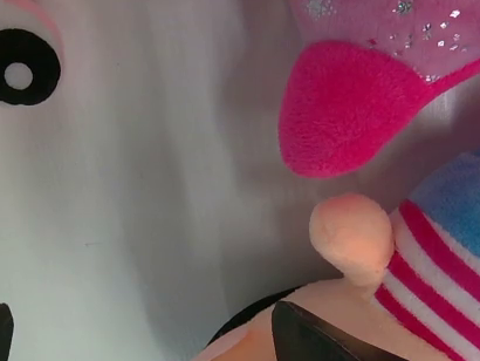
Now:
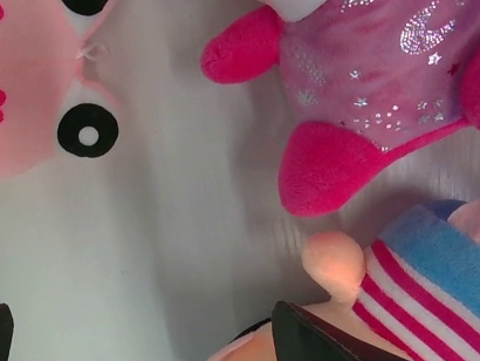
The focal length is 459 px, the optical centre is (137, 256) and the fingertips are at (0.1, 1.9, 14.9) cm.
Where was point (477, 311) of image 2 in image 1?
out of view
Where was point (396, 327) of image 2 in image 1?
[435, 323]
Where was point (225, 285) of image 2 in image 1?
[212, 257]
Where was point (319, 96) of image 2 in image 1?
[340, 0]
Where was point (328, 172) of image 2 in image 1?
[351, 117]
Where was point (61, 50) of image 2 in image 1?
out of view
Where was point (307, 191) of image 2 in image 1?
[320, 144]
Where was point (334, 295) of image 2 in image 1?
[351, 278]
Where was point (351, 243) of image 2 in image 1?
[376, 210]
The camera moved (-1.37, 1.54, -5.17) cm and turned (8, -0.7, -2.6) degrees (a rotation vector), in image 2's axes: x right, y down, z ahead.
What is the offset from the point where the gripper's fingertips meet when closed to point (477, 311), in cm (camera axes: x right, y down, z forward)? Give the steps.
In image 1: out of view, so can't triangulate
Estimated depth ≈ 17.3 cm
Right of the camera ≈ 13.0 cm
Down from the camera ≈ 2.1 cm
Offset = (right, down, depth) − fingertips = (13.0, 2.1, 17.3) − (0.1, 1.9, 14.9) = (12.9, 0.2, 2.4) cm
Between the fingers? no
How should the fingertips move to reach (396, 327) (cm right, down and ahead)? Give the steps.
In image 1: (435, 323)
Lens distortion: small
With the camera's turn undone = (435, 323) rotated by (-8, 0.7, 2.6) degrees = (448, 405)
Disparity in y = 405 − 327 = 78 px
Pixels from centre = 405 − 256 = 149 px
Depth = (focal length × move down − pixels from centre × move ahead) / disparity = (459 × 1.54 − 149 × (-5.17)) / 78 = (706.86 − (-770.33)) / 78 = 1477.19 / 78 = 18.9 cm
Right of the camera ≈ 10.8 cm
Down from the camera ≈ 3.0 cm
Offset = (right, down, depth) − fingertips = (10.8, 3.0, 18.9) − (0.1, 1.9, 14.9) = (10.7, 1.1, 4.0) cm
Between the fingers? no
